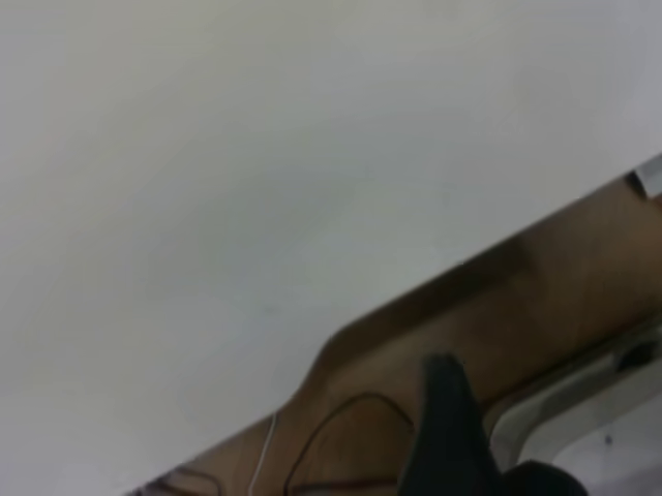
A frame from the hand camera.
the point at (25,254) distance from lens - 37.8 cm
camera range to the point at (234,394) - 35.4 cm
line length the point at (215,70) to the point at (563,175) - 22.1 cm
